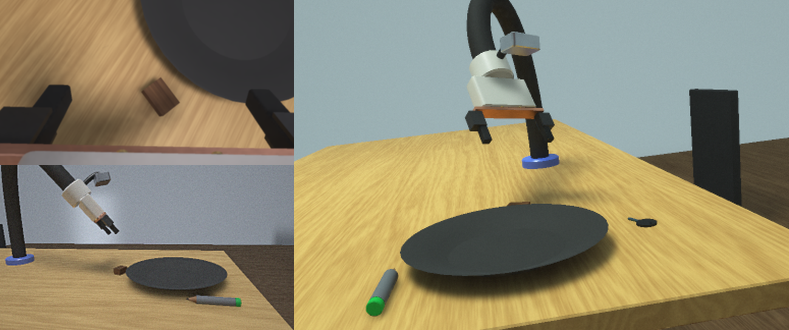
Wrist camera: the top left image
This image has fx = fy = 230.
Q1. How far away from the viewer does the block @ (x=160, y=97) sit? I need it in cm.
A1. 24.0 cm

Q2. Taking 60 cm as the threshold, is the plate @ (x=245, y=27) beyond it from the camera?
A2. Nope

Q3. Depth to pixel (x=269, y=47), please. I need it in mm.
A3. 288 mm

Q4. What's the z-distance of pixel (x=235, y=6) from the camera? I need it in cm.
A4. 28.9 cm

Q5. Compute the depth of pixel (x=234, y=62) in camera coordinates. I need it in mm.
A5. 275 mm

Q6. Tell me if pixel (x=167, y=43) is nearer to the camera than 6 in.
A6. Nope

